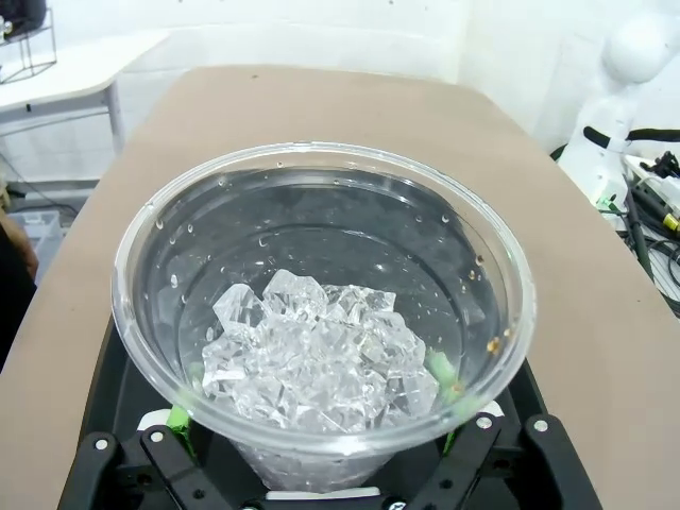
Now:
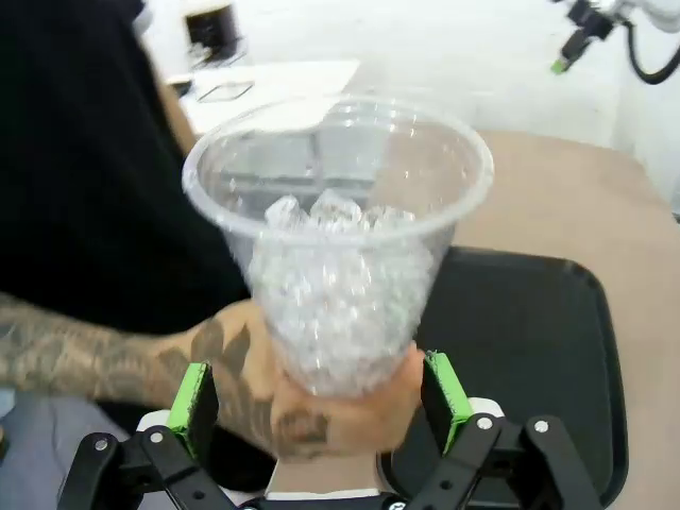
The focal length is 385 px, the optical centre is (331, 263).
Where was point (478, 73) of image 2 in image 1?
[302, 47]
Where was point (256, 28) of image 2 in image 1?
[73, 16]
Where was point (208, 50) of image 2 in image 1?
[10, 25]
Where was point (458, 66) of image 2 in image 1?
[280, 41]
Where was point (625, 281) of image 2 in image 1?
[481, 199]
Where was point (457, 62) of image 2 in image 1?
[279, 36]
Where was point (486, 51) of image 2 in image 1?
[310, 23]
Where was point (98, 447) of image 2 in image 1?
on the gripper
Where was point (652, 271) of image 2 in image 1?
[518, 189]
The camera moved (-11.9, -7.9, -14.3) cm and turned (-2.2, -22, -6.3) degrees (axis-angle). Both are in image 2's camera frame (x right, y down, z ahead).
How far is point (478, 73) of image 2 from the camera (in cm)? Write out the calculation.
Match in image 1: (302, 47)
Lens distortion: too large to triangulate
Estimated depth ~ 129.9 cm
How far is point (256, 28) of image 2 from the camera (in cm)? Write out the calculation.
Match in image 1: (73, 16)
Lens distortion: too large to triangulate
Estimated depth ~ 138.7 cm
